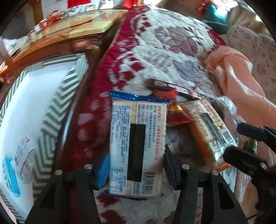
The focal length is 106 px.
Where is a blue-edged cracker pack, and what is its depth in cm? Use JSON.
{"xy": [138, 143], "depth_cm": 9.7}
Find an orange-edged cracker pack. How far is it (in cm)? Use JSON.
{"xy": [207, 129], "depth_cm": 11.6}
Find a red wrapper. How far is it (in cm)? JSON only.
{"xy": [174, 113], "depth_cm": 12.6}
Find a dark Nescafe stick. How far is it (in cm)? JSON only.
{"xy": [172, 86], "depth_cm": 17.7}
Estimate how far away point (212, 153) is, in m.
0.094
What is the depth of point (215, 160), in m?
0.088
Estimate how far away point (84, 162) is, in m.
0.124
